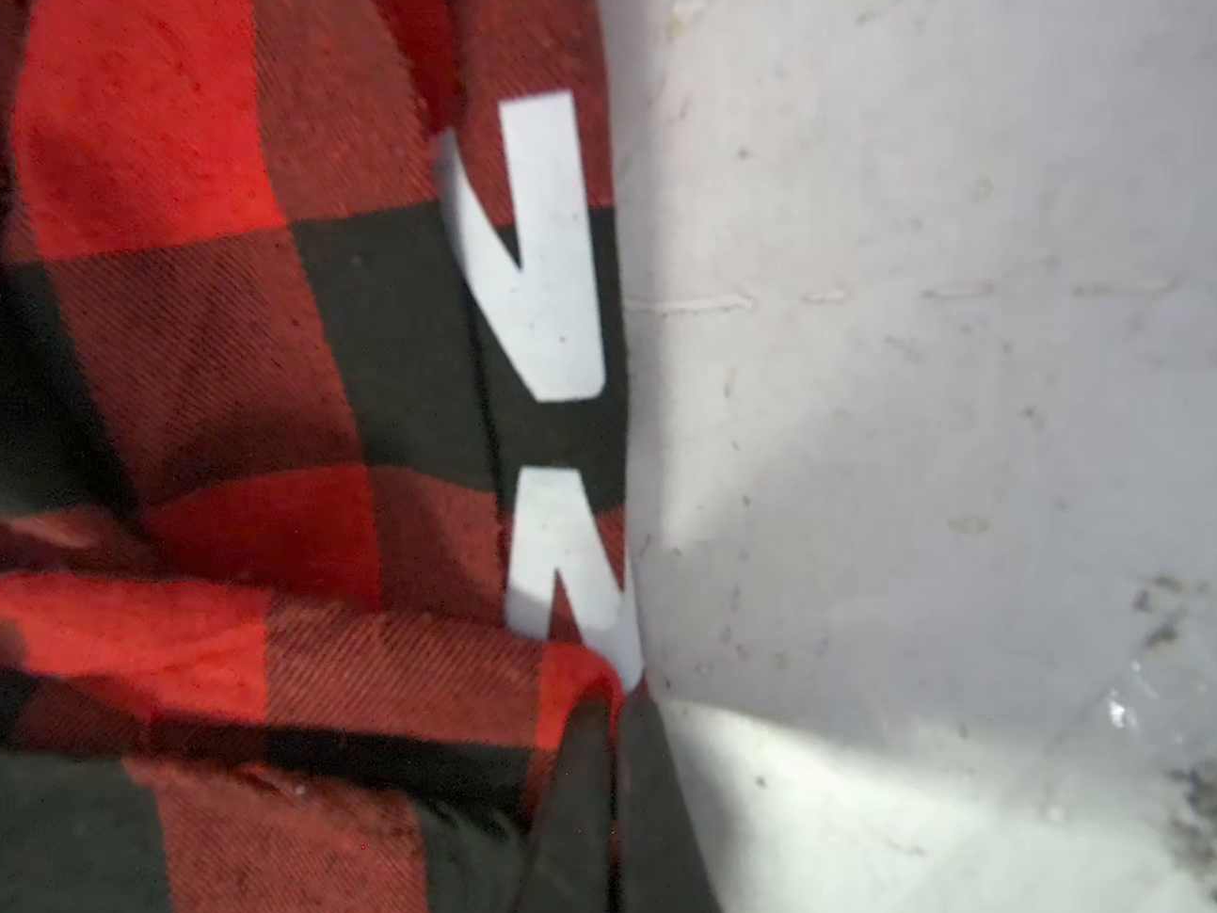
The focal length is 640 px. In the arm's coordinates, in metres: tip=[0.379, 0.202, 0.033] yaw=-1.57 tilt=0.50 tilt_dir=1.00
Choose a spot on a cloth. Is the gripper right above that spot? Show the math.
Cloth: pixel (162, 102)
Where the gripper would land: (635, 679)
Error right in the image: about -0.064 m
Error up in the image: about 0.086 m
Image right, in the arm's axes = (cos(yaw), sin(yaw)) = (cos(-1.57), sin(-1.57)) = (0.001, -1.000)
Image up, in the arm's axes = (-sin(yaw), cos(yaw)) = (1.000, 0.001)
Move = error right * image right + error up * image up = -0.064 * (0.001, -1.000) + 0.086 * (1.000, 0.001) = (0.086, 0.064) m
New position = tip + move = (0.379, 0.202) + (0.086, 0.064) = (0.465, 0.266) m
Distance to move = sqrt(0.086^2 + 0.064^2) = 0.107 m
Lined up (within 0.02 m)? 0.107 >= 0.02, so no
